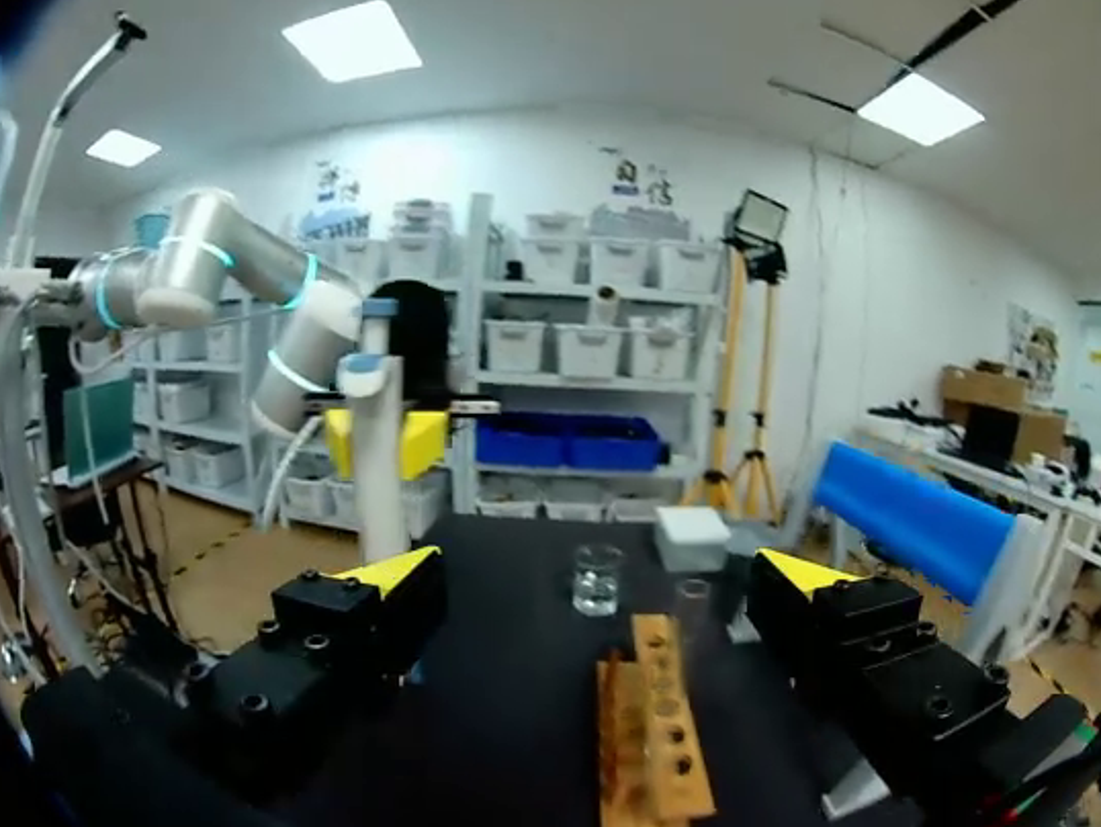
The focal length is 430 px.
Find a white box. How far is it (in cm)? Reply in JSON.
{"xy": [516, 342], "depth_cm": 193.6}
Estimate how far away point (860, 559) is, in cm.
206.5
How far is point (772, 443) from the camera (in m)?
2.569
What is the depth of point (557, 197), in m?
2.333
